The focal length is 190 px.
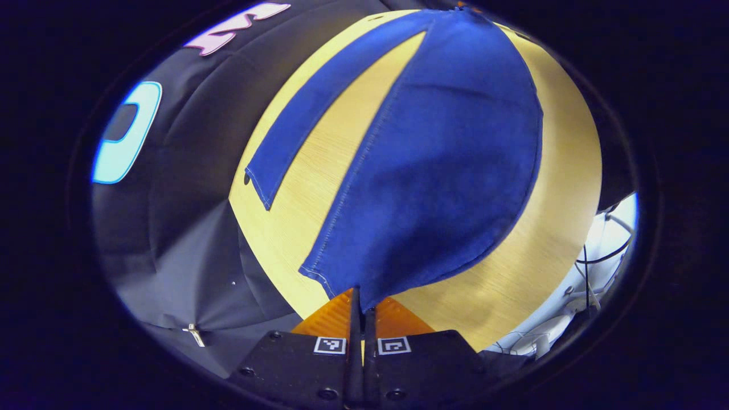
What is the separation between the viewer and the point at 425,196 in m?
0.160

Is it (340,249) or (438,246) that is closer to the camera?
(438,246)

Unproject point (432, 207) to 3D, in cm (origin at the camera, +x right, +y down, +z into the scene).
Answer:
(6.2, 0.0, 15.4)

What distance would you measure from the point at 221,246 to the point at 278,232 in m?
0.383

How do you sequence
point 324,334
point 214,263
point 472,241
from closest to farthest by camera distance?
point 324,334 → point 472,241 → point 214,263

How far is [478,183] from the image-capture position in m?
0.133

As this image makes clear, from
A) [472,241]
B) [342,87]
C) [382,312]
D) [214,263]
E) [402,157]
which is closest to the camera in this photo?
[382,312]

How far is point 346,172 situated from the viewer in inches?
8.60

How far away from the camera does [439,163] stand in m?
0.156

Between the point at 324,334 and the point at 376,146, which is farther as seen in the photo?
the point at 376,146

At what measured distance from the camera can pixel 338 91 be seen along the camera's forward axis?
0.846 feet

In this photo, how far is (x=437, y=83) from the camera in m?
0.162

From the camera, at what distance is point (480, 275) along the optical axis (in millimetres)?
127

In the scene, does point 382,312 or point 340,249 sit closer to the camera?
point 382,312

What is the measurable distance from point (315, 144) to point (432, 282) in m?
0.264

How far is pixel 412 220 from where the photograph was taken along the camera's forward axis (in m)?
0.163

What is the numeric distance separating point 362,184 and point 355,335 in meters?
0.168

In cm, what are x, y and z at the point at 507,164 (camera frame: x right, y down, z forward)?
(12.5, -4.3, 11.8)

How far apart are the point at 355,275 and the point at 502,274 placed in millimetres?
149

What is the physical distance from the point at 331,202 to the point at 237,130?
18.53 inches

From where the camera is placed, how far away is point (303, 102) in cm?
30.7

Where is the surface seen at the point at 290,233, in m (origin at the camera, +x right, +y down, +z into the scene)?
(-0.116, 0.045, 0.270)

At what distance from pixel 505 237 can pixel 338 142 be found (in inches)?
9.26
